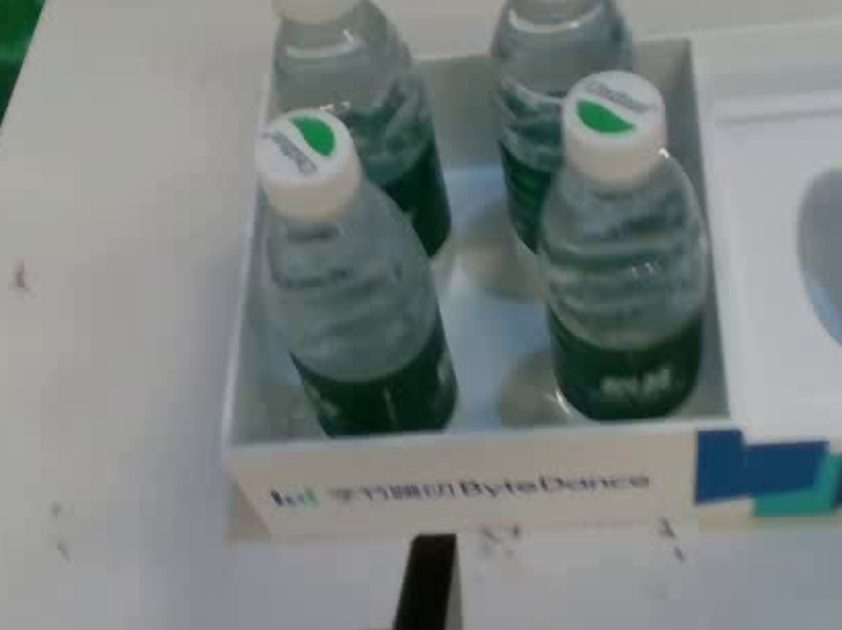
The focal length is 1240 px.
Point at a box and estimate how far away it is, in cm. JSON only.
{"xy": [463, 491], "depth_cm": 49.2}
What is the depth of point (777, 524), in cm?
50.6
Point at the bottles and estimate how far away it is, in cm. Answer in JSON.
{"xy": [615, 253], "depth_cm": 41.1}
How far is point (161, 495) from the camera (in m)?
0.549
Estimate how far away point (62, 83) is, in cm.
69.0
